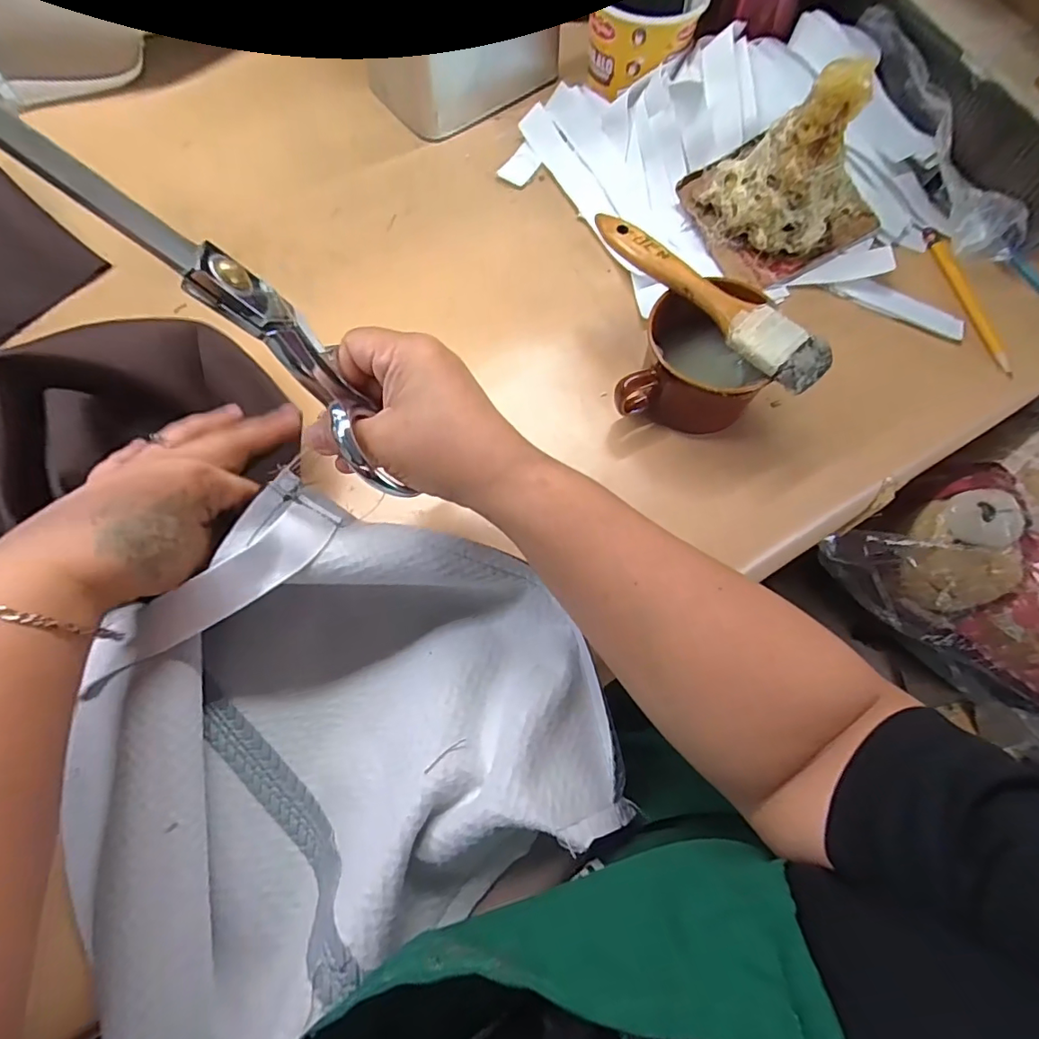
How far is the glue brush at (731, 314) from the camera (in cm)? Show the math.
Edge pixels: (594, 220), (823, 376)
Physical size across the line of sight: about 17.1 cm
Apparent size = sqrt((823 - 594)^2 + (376 - 220)^2) = 277 px
Focal length: about 530 px
Depth = focal length * physical size / apparent size = 530 * 17.1 / 277 = 32.7 cm
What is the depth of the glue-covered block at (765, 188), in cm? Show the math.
Edge pixels: (686, 214), (875, 65)
Physical size across the line of sight: about 17.3 cm
Apparent size = sqrt((875 - 686)^2 + (214 - 65)^2) = 241 px
Depth = focal length * physical size / apparent size = 530 * 17.3 / 241 = 38.0 cm
